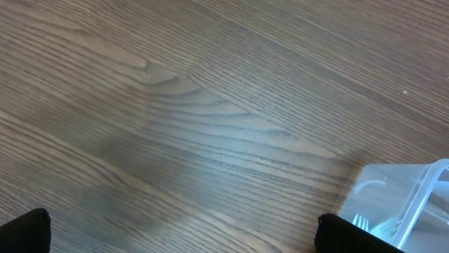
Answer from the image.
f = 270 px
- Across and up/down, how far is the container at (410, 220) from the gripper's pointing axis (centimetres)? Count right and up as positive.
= [18.5, -9.3]
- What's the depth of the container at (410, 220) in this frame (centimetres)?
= 22.0
